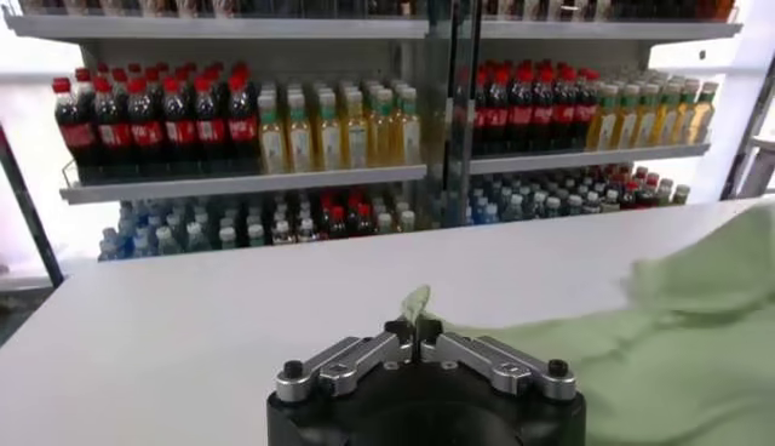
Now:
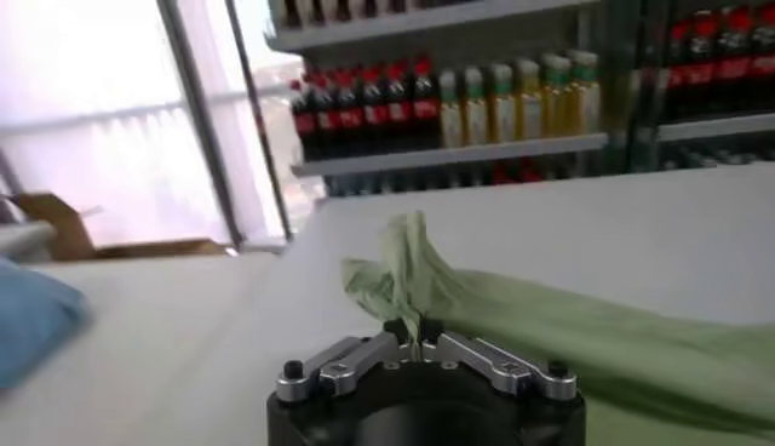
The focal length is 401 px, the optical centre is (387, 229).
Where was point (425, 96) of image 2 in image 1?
[241, 116]
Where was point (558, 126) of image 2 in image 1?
[382, 155]
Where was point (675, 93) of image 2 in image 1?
[479, 133]
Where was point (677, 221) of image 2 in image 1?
[483, 293]
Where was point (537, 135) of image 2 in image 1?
[362, 163]
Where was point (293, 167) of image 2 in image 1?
[65, 192]
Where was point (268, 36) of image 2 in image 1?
[9, 14]
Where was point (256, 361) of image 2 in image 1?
out of view
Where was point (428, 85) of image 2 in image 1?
[243, 104]
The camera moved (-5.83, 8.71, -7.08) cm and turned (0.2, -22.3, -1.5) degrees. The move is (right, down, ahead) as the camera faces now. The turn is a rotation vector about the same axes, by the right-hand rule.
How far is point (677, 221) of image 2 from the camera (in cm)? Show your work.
In image 1: (483, 293)
Lens distortion: small
Corrected for the turn = (483, 293) rotated by (-0.2, 22.3, 1.5) degrees = (674, 313)
Parallax in y = 313 - 221 = 92 px
Pixels from centre = 313 - 229 = 84 px
Depth = (focal length * move down - pixels from centre * move ahead) / parallax = (401 * 8.71 - 84 * (-7.08)) / 92 = (3492.71 - (-594.72)) / 92 = 4087.43 / 92 = 44.4 cm
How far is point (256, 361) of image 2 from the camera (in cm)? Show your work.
In image 1: out of view, so can't triangulate
Estimated depth: about 33.4 cm
